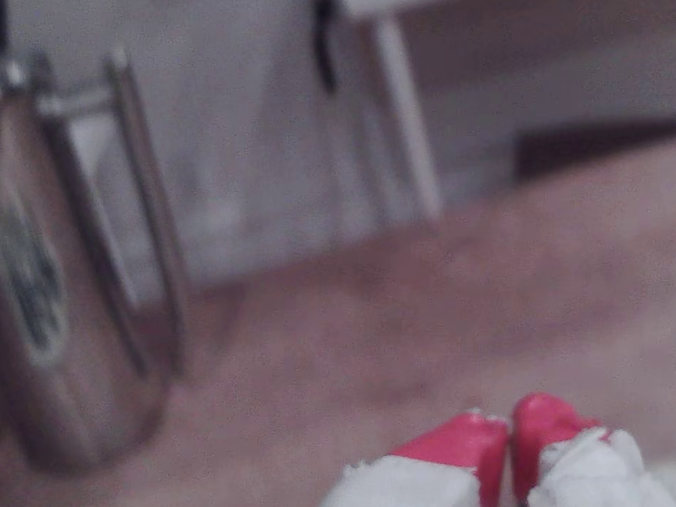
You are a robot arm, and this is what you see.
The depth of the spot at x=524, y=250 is 53.6 centimetres.
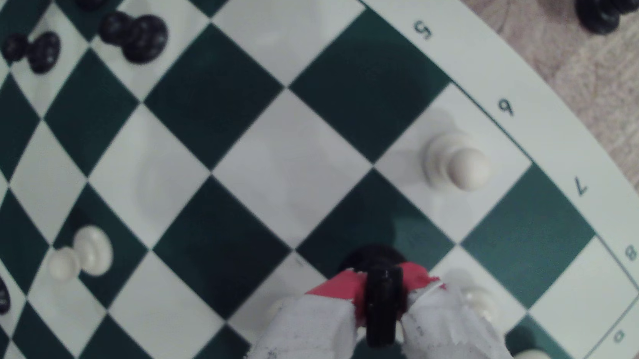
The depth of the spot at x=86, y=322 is 16.4 centimetres.
